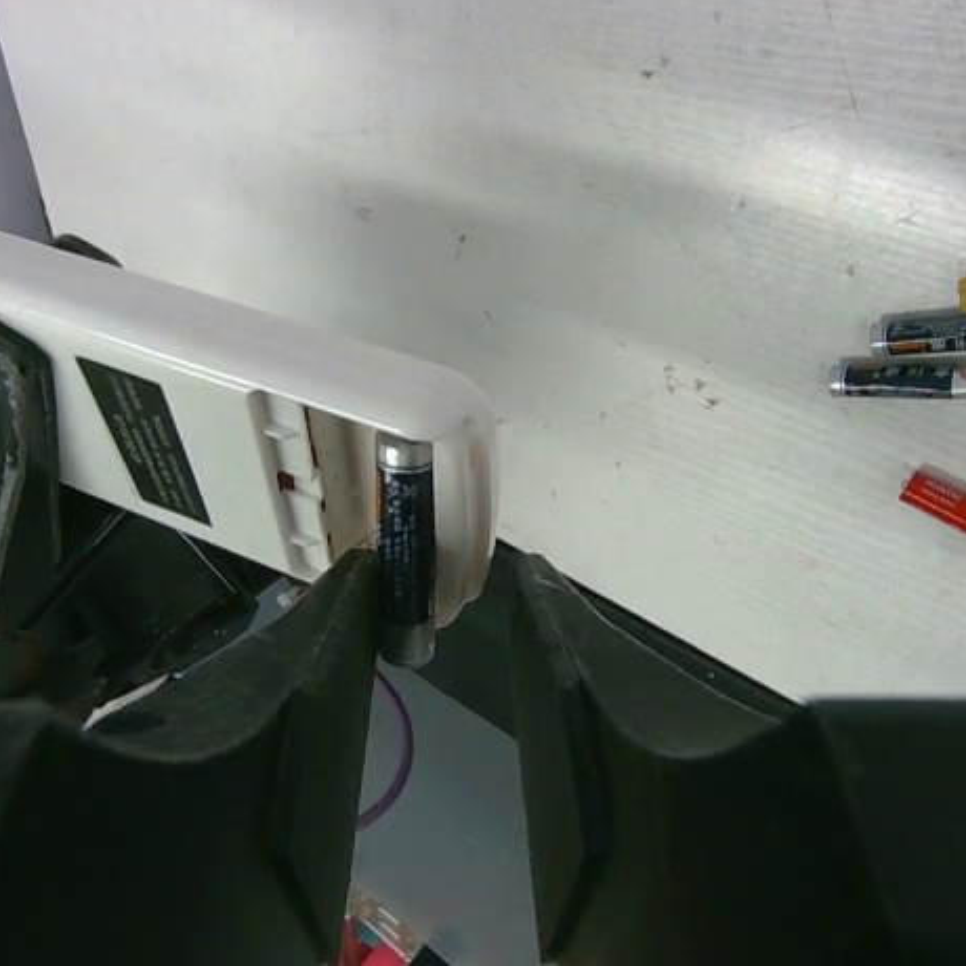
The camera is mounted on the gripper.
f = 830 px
Prompt: How far apart are the jaw tips and the dark grey battery in inches?
Response: 0.9 in, roughly.

